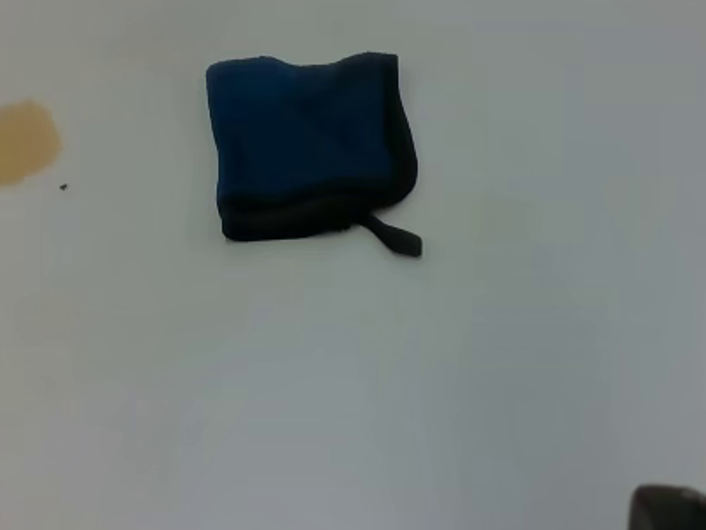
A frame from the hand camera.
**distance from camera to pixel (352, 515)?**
approximately 0.472 metres

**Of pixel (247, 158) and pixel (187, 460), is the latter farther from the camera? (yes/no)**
no

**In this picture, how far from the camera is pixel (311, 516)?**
approximately 0.473 metres

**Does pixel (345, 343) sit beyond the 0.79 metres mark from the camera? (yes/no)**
no

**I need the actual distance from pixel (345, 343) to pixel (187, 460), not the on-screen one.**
approximately 0.094 metres

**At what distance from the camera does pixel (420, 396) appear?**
approximately 0.503 metres

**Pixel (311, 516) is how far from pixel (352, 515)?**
approximately 0.018 metres

